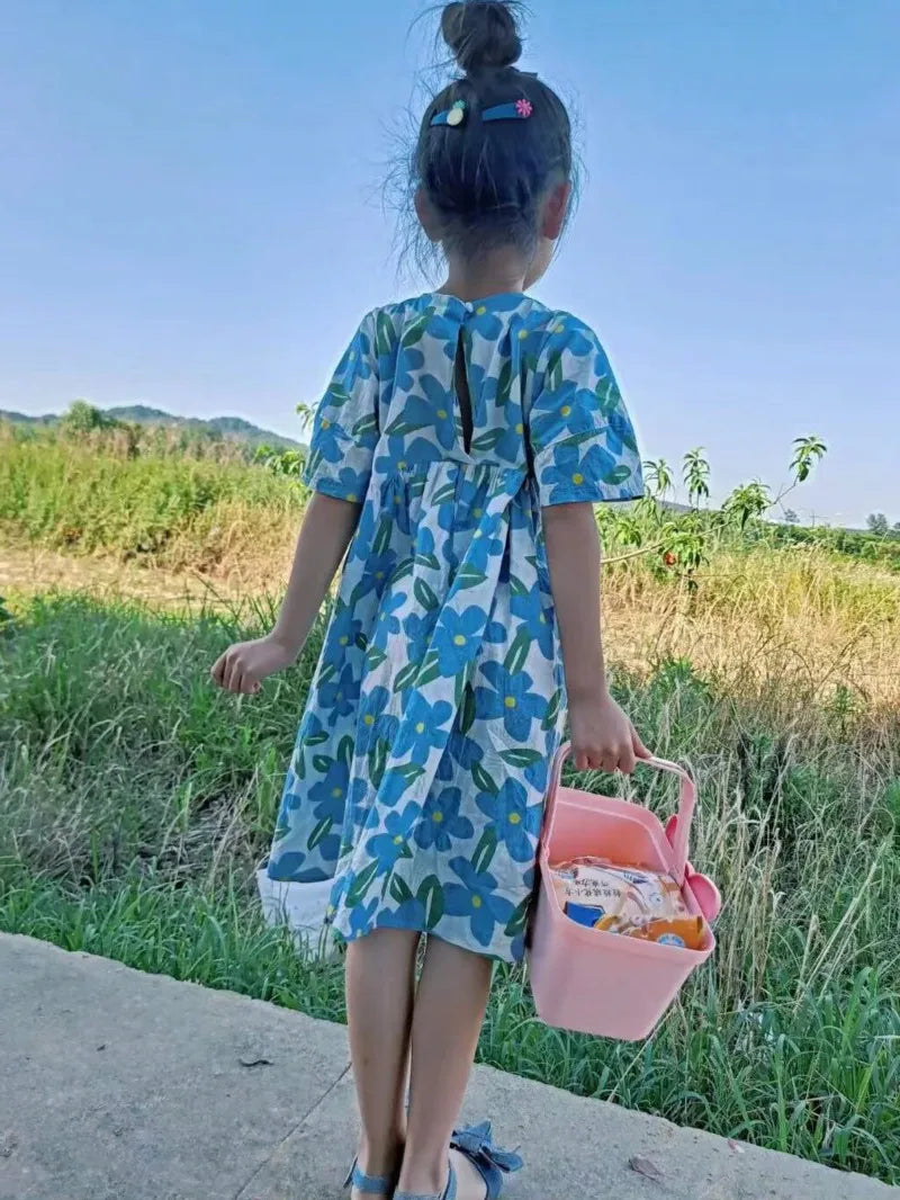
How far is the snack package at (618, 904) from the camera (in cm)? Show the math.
Endpoints: (554, 887), (704, 921)
Real size ≈ 17.7 cm
Size in the image = √((704 − 554)² + (921 − 887)²) = 154 px
Focal length ≈ 1090 px
Distance = focal length × real size ÷ size in the image = 1090 × 17.7 ÷ 154 = 125.3 cm
